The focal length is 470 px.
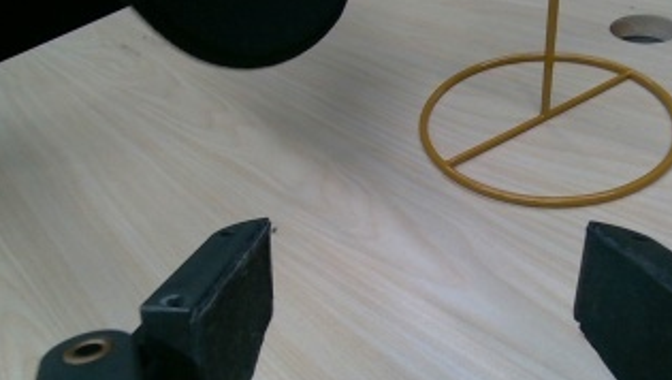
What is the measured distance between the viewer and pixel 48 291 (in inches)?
11.02

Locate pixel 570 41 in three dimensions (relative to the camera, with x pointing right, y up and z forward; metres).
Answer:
(0.188, 0.119, 0.359)

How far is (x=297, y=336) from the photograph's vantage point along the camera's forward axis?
220 mm

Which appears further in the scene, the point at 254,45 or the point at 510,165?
the point at 510,165

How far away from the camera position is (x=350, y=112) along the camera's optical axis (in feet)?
1.146

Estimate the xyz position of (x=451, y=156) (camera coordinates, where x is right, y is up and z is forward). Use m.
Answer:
(0.073, 0.021, 0.289)

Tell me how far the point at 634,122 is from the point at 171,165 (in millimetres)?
314

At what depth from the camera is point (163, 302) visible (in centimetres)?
6.8

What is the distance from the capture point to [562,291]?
0.204 metres

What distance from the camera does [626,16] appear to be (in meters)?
0.371

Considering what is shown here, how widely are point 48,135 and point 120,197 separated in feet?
0.467

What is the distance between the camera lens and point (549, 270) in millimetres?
214

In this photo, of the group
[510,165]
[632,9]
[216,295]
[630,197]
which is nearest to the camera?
[216,295]

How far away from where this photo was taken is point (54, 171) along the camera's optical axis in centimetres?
37.5

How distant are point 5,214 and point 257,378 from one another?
0.249 m

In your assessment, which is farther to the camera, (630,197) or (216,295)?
(630,197)

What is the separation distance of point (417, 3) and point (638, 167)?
0.951 ft

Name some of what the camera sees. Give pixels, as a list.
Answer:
- stand (545,62)
